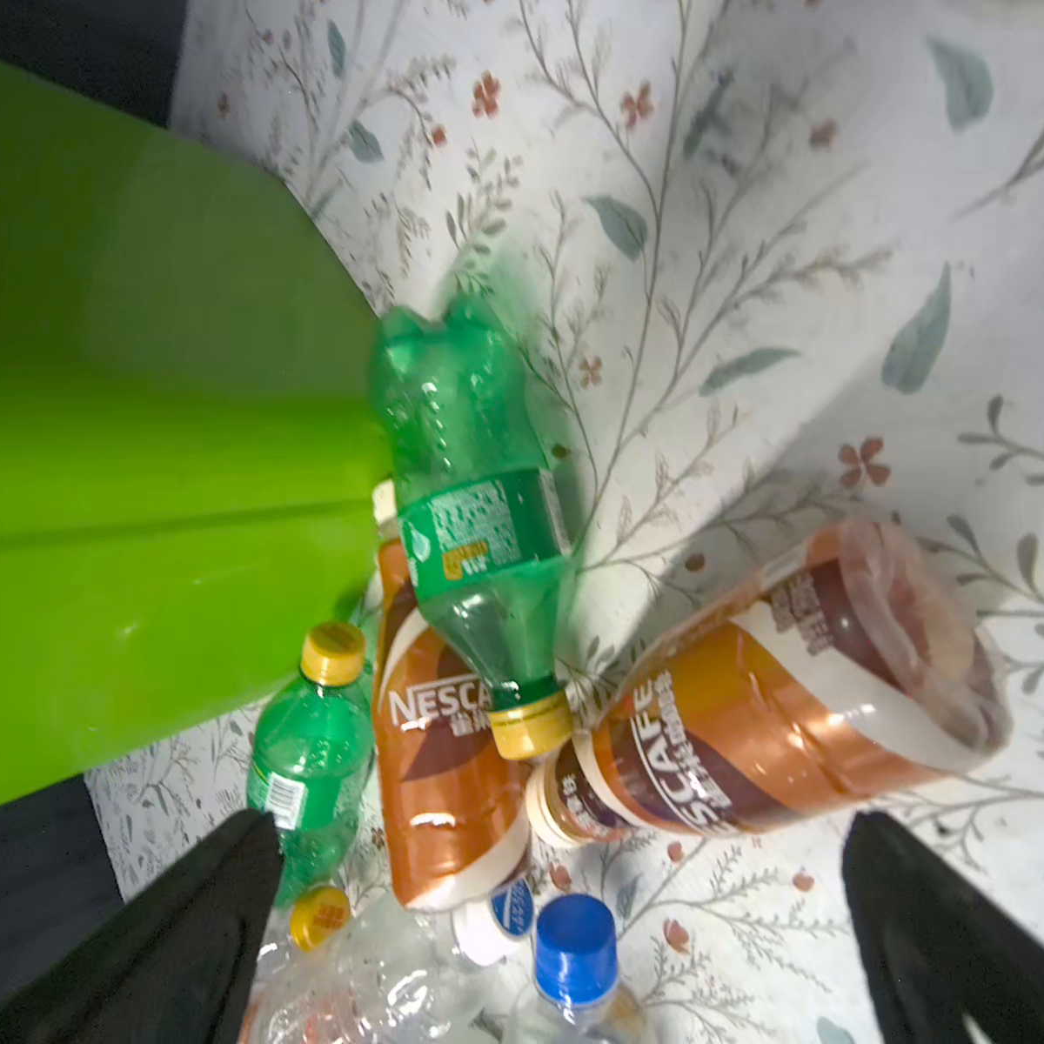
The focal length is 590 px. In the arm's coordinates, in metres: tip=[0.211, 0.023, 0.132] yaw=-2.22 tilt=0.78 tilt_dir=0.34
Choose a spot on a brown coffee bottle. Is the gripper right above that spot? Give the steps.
Brown coffee bottle: pixel (778, 714)
Where the gripper would land: (715, 717)
Offset right in the image ≈ 0.016 m
Offset up in the image ≈ 0.006 m
Image right, in the arm's axes = (cos(yaw), sin(yaw)) = (cos(-2.22), sin(-2.22)) = (-0.605, -0.797)
Image up, in the arm's axes = (-sin(yaw), cos(yaw)) = (0.797, -0.605)
Move = offset right · image right + offset up · image up = 0.016 · (-0.605, -0.797) + 0.006 · (0.797, -0.605) = (-0.005, -0.016) m
New position = tip + move = (0.211, 0.023) + (-0.005, -0.016) = (0.206, 0.007) m
Length of the move = √((-0.005)² + (-0.016)²) = 0.017 m
Lined up (within 0.02 m)? 0.017 < 0.02, so yes
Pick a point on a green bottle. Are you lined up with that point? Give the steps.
Green bottle: pixel (471, 505)
Where the gripper would land: (715, 717)
Offset right in the image ≈ -0.092 m
Offset up in the image ≈ 0.045 m
Image right, in the arm's axes = (cos(yaw), sin(yaw)) = (cos(-2.22), sin(-2.22)) = (-0.605, -0.797)
Image up, in the arm's axes = (-sin(yaw), cos(yaw)) = (0.797, -0.605)
Move = offset right · image right + offset up · image up = -0.092 · (-0.605, -0.797) + 0.045 · (0.797, -0.605) = (0.092, 0.046) m
New position = tip + move = (0.211, 0.023) + (0.092, 0.046) = (0.303, 0.069) m
Length of the move = √(0.092² + 0.046²) = 0.103 m
Lined up (within 0.02 m)? 0.103 ≥ 0.02, so no
